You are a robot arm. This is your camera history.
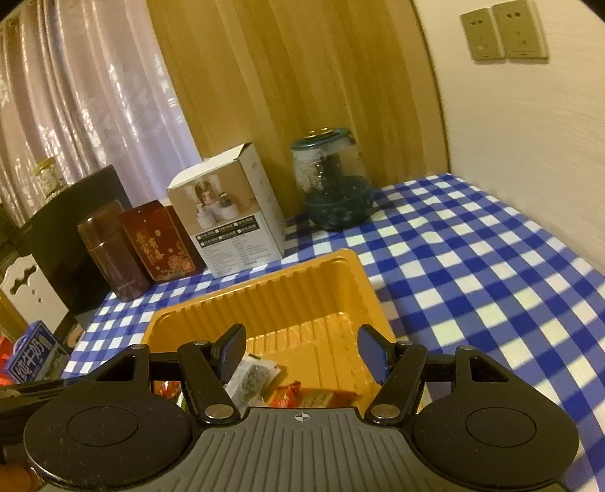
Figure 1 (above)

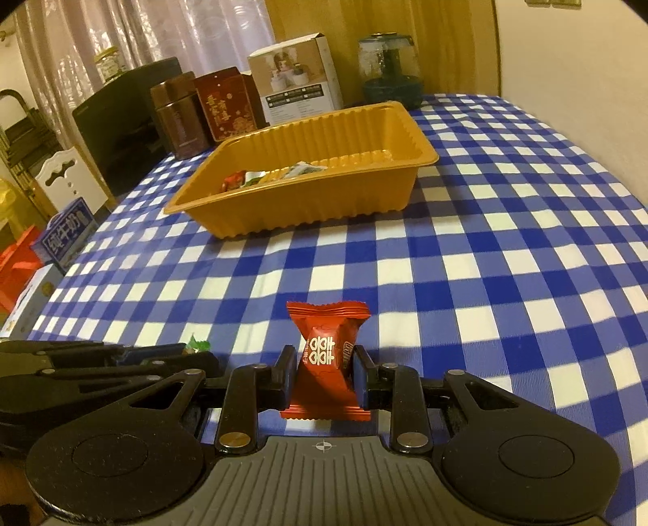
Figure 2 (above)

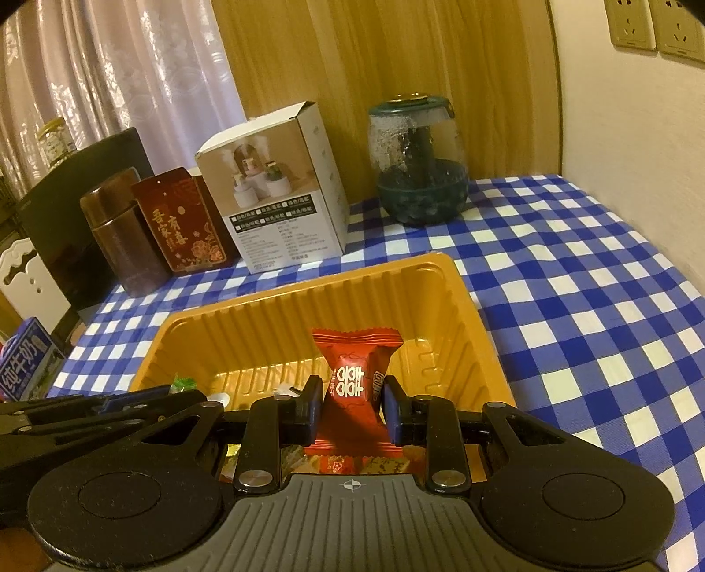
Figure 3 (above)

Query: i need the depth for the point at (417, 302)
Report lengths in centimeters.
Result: 26.5
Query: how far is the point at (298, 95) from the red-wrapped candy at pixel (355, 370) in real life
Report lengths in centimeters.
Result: 43.6
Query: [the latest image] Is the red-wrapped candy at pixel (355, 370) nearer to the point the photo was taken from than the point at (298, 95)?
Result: Yes
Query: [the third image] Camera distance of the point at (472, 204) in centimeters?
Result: 44.7
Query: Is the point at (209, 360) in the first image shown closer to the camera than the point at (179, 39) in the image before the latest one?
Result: Yes
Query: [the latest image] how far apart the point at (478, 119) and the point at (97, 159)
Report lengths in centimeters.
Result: 80.8
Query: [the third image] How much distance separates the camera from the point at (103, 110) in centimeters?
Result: 95.3
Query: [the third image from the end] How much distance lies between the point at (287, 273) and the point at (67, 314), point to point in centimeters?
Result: 151.7
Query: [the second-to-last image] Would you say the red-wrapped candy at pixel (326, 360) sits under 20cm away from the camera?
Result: Yes
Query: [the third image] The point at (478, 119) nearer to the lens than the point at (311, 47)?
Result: No
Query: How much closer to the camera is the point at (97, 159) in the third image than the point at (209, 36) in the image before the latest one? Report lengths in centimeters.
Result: 53.0
